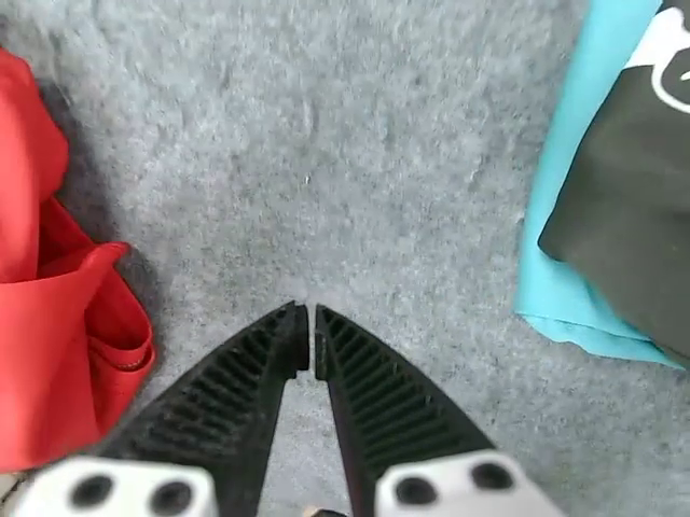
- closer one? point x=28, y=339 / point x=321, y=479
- point x=28, y=339
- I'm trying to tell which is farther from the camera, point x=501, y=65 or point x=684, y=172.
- point x=501, y=65
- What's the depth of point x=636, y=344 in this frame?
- ~20.2 centimeters
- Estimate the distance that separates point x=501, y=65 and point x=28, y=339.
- ~23.6 centimeters
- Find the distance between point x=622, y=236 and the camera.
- ~19.1 centimeters
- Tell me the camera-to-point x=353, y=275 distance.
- ~25.7 centimeters
